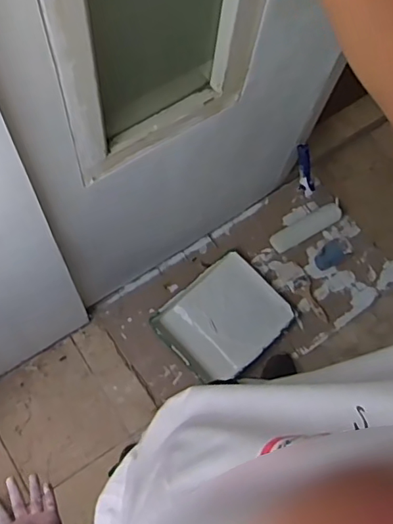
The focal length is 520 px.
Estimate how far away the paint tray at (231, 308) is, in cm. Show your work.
Opposite edges: (181, 359), (265, 280)
True span ≈ 33.9 cm
Apparent span = √((265 - 181)² + (359 - 280)²) = 115 px
Depth = focal length × true span / apparent span = 520 × 33.9 / 115 = 153.3 cm
